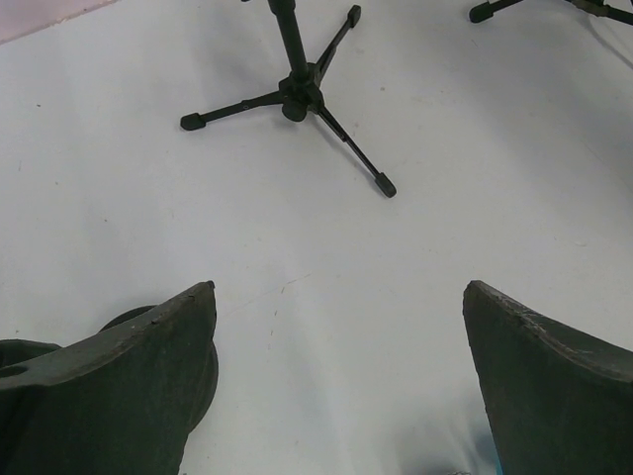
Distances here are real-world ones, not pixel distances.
Point x=64, y=114 lies at a distance from point x=183, y=438 of about 0.439m.
The distance from the camera to point x=445, y=28 is 0.421m.
From where the picture was taken, point x=22, y=228 is about 0.411m away.
Straight-line distance, point x=157, y=225 to point x=22, y=228: 0.133m.
The depth of point x=183, y=438 is 0.121m.
From the viewpoint of this photo, point x=620, y=70 is 0.376m away.
Point x=64, y=114 sits 0.453m from the camera.
